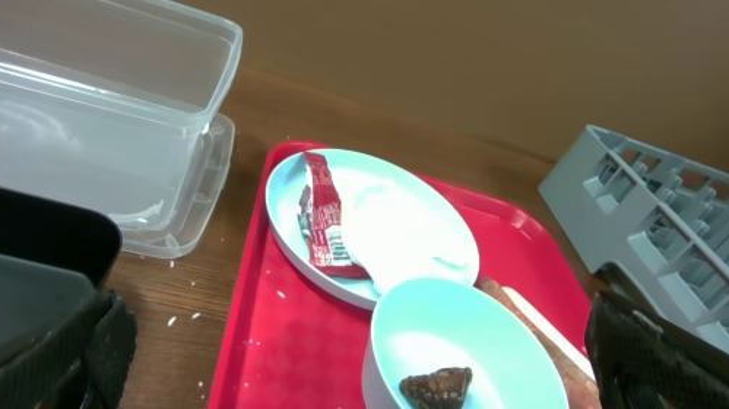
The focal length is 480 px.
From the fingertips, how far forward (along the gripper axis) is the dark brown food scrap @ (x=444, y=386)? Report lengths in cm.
11.6 cm from the fingertips.
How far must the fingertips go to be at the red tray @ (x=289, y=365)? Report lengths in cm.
Approximately 20.6 cm.
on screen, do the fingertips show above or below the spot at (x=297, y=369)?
In the image, the fingertips are above the spot at (x=297, y=369).
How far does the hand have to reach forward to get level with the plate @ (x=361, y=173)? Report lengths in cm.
33.1 cm forward.
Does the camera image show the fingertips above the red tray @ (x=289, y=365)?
Yes.
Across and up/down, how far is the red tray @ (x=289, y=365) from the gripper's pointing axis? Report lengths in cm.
In the gripper frame, pointing the fingers straight at the red tray @ (x=289, y=365) calls for a shift of 4.0 cm to the left and 16.2 cm down.
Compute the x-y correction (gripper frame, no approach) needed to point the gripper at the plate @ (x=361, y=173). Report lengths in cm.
To line the gripper up with the plate @ (x=361, y=173) in its own frame, it should move 0.2 cm to the right and 15.2 cm down.
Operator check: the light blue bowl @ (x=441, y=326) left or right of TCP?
It's right for the light blue bowl @ (x=441, y=326).
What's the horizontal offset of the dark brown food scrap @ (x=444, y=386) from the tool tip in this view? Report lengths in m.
About 0.050 m to the right.
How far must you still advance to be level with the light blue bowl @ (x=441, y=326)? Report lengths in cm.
Something like 15.9 cm.
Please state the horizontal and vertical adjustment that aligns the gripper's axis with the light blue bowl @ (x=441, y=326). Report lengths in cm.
Move the gripper 5.5 cm to the right and 17.2 cm down.
